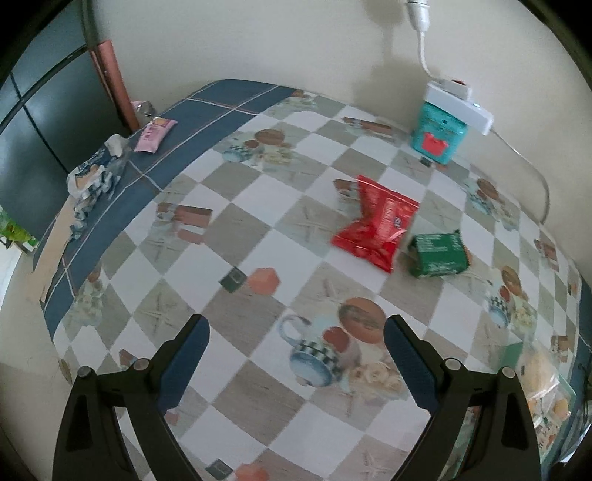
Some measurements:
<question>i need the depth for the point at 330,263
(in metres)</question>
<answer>Approximately 0.233 m.</answer>
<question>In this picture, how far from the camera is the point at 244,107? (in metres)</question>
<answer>About 0.386 m.</answer>
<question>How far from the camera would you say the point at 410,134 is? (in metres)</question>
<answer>The camera is 0.343 m from the point at 410,134.</answer>
